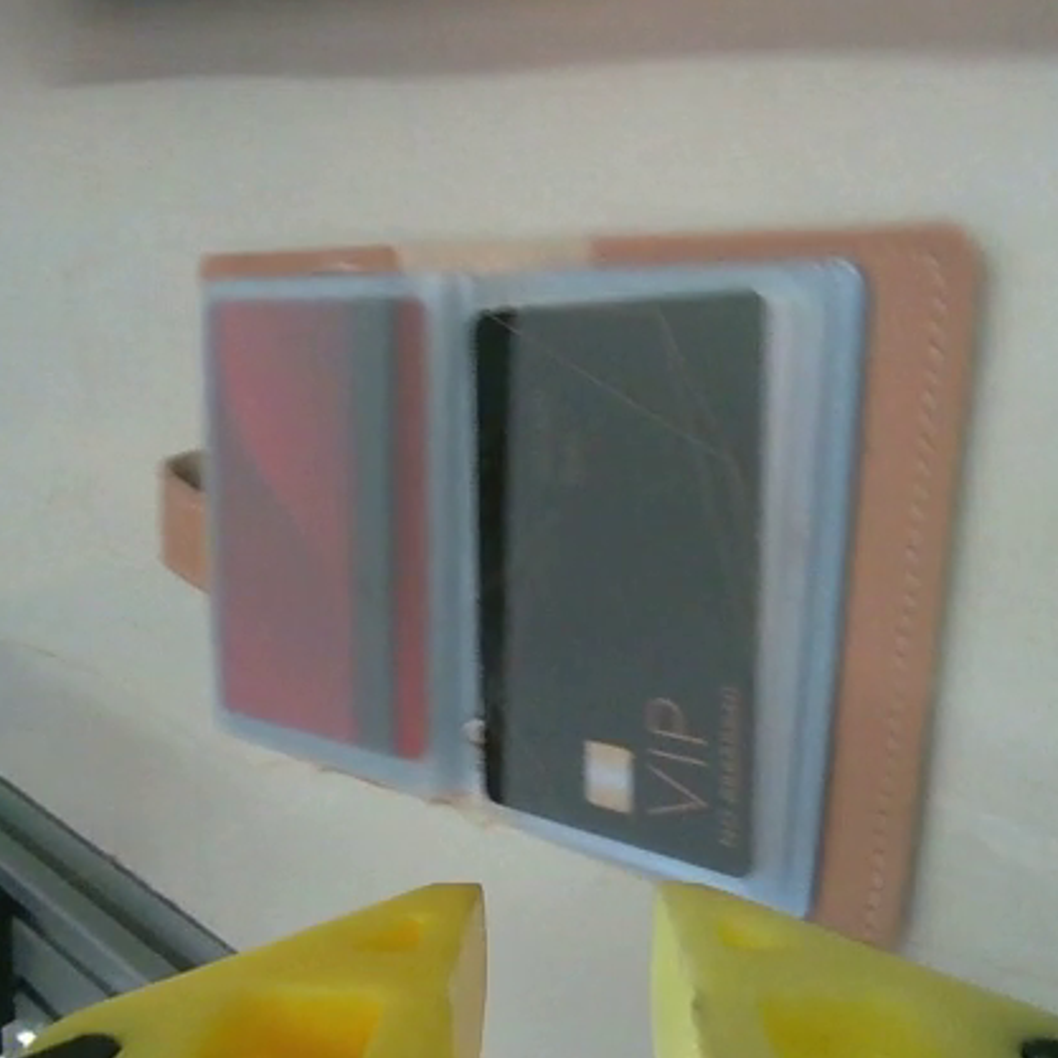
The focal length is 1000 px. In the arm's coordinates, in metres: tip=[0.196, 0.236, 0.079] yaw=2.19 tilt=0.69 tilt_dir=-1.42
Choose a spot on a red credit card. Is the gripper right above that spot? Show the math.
Red credit card: pixel (313, 526)
Going straight down, the gripper lands at: (814, 757)
Gap right in the picture: about -0.101 m
Gap up in the picture: about 0.025 m
Picture right, in the arm's axes = (cos(yaw), sin(yaw)) = (cos(2.19), sin(2.19)) = (-0.580, 0.814)
Picture up, in the arm's axes = (-sin(yaw), cos(yaw)) = (-0.814, -0.580)
Move = gap right * picture right + gap up * picture up = -0.101 * (-0.580, 0.814) + 0.025 * (-0.814, -0.580) = (0.038, -0.097) m
New position = tip + move = (0.196, 0.236) + (0.038, -0.097) = (0.234, 0.139) m
Distance to move = sqrt(0.038^2 + (-0.097)^2) = 0.104 m
Lined up (within 0.02 m)? 0.104 >= 0.02, so no
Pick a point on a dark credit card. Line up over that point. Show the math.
Dark credit card: pixel (625, 564)
Going straight down, the gripper lands at: (814, 757)
Gap right in the picture: about -0.031 m
Gap up in the picture: about 0.025 m
Picture right, in the arm's axes = (cos(yaw), sin(yaw)) = (cos(2.19), sin(2.19)) = (-0.580, 0.814)
Picture up, in the arm's axes = (-sin(yaw), cos(yaw)) = (-0.814, -0.580)
Move = gap right * picture right + gap up * picture up = -0.031 * (-0.580, 0.814) + 0.025 * (-0.814, -0.580) = (-0.002, -0.040) m
New position = tip + move = (0.196, 0.236) + (-0.002, -0.040) = (0.194, 0.196) m
Distance to move = sqrt((-0.002)^2 + (-0.040)^2) = 0.040 m
Lined up before moving (within 0.02 m)? 0.040 >= 0.02, so no
